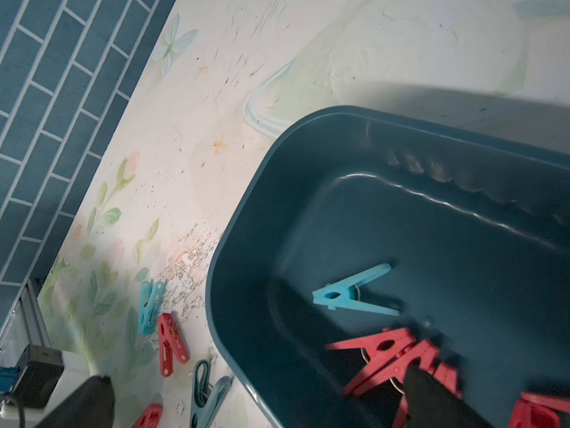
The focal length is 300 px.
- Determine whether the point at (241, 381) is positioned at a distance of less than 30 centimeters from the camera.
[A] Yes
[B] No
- [A]
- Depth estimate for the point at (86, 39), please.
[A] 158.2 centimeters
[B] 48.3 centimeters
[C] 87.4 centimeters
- [B]
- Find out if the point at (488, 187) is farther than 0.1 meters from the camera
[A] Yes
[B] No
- [A]
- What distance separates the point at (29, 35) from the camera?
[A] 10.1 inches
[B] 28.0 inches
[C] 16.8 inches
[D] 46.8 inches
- [C]
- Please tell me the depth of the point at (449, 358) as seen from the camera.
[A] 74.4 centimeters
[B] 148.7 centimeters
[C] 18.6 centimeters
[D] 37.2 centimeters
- [C]
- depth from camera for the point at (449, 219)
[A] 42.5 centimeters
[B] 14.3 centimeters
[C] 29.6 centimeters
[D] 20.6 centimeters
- [D]
